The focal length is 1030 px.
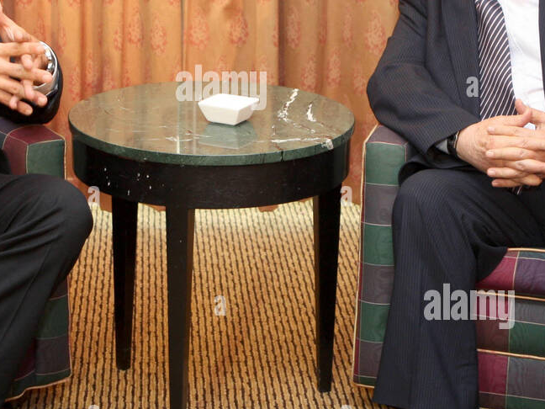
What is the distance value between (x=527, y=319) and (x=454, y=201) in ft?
0.92

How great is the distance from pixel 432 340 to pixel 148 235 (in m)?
1.49

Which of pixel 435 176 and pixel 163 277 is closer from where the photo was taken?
pixel 435 176

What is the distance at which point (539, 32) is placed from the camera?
7.74 feet

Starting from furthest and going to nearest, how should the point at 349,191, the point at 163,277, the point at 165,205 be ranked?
the point at 349,191, the point at 163,277, the point at 165,205

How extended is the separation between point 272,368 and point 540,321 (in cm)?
71

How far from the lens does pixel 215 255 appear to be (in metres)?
3.27

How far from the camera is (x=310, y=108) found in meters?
2.42

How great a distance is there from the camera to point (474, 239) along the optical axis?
2152mm

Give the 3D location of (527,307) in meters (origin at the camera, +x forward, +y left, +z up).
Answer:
(2.16, -0.52, -0.21)

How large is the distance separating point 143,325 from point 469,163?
1025 mm

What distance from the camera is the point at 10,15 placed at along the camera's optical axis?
337 centimetres

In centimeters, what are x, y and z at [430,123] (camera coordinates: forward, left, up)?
(225, -34, 18)

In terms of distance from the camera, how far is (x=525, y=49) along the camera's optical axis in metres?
2.40

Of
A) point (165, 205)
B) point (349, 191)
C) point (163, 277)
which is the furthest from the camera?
point (349, 191)

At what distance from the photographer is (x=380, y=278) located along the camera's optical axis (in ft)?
7.33

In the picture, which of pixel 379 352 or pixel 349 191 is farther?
pixel 349 191

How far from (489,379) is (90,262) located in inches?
55.7

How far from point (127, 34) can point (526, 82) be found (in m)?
1.53

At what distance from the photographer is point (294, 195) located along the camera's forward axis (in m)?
2.12

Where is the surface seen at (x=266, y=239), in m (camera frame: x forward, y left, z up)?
(3.43, 0.02, -0.11)

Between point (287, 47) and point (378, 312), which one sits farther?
point (287, 47)

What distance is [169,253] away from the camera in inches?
82.2
